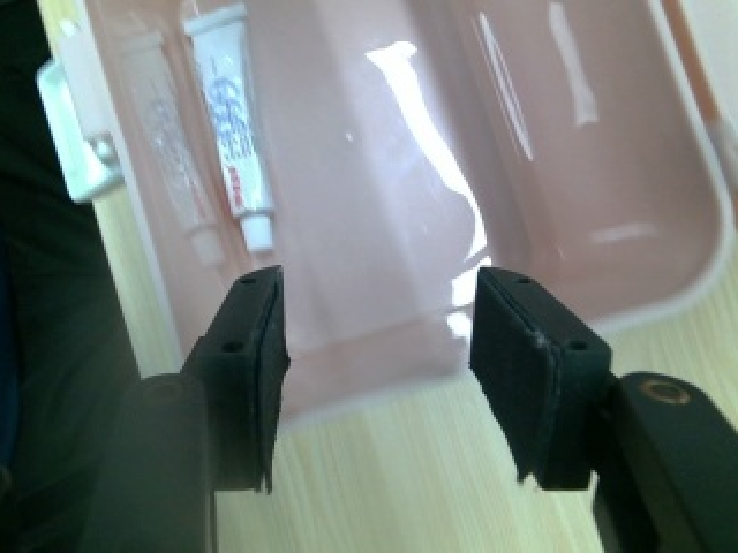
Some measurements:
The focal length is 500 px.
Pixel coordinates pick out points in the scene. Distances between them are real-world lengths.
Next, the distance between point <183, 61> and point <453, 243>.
17.1 cm
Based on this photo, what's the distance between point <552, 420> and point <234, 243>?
20.5 cm
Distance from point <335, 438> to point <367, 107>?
17.6 cm
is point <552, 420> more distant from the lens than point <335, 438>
no
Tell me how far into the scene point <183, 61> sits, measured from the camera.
25.7 cm
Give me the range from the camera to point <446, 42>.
26.9 cm
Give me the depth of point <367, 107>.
26.8 cm
